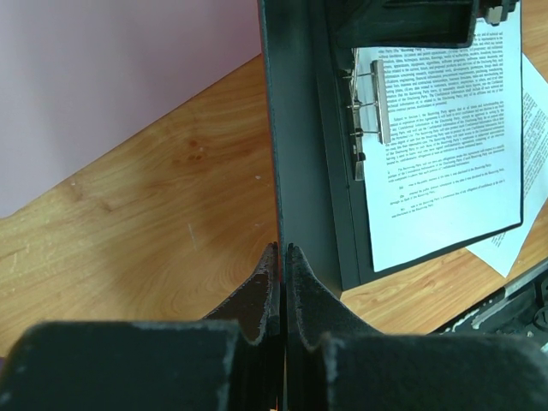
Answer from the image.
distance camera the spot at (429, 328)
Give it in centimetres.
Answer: That's 40.4 centimetres.
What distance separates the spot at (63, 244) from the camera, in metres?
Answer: Around 0.264 metres.
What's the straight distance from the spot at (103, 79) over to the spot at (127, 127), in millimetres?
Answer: Somewhere around 35 millimetres.
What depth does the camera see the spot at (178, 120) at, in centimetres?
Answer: That's 27.8 centimetres.
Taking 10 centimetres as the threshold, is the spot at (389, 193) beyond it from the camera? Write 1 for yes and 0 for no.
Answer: 1
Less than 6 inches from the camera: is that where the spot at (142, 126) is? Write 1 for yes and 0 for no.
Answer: 0
